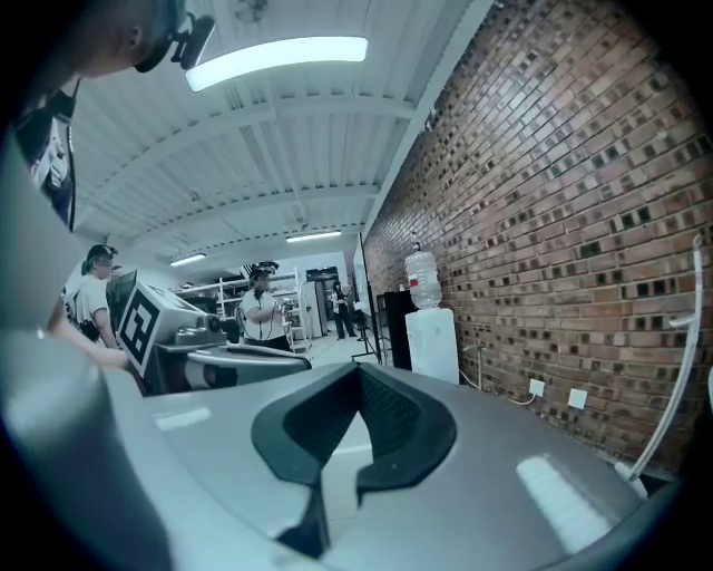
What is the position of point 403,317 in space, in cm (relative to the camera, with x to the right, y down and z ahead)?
(45.6, 35.2, 172.0)

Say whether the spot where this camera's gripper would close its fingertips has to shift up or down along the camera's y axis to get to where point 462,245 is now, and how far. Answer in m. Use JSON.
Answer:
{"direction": "up", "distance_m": 0.328}

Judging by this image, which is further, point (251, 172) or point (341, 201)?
point (341, 201)

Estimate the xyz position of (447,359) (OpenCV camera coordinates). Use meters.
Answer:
(0.649, 0.568, 1.116)

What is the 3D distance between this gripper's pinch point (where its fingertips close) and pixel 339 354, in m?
3.287

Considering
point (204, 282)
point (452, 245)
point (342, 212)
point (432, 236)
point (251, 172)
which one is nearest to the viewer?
point (452, 245)

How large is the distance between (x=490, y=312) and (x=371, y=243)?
289.0 centimetres

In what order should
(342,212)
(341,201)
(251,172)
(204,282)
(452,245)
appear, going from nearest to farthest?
(452,245) → (251,172) → (341,201) → (342,212) → (204,282)

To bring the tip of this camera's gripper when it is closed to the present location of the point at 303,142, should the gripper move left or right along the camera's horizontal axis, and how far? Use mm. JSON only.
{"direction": "left", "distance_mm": 662}

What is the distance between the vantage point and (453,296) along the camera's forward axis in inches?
50.18

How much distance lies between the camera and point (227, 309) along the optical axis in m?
3.470

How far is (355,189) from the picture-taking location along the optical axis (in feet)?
8.564

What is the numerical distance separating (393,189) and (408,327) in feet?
5.746

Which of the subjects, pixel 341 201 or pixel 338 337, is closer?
pixel 341 201

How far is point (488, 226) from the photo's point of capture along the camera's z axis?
2.765 ft

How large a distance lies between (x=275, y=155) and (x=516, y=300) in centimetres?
270.4

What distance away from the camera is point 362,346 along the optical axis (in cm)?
329.9

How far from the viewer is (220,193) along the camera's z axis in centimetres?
194.6

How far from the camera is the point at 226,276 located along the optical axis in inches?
168.18

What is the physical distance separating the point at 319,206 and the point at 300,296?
195.5 centimetres

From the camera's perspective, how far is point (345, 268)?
15.041 ft

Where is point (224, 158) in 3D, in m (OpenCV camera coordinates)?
(-1.643, -1.510, 1.410)

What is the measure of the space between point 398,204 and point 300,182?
154.0 centimetres

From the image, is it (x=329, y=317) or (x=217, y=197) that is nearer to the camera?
(x=217, y=197)

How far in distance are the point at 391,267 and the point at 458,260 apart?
1.438 metres

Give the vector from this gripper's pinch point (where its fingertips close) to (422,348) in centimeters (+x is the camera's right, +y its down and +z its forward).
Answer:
(45.5, 41.2, 101.8)

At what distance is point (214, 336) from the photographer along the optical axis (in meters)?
0.139
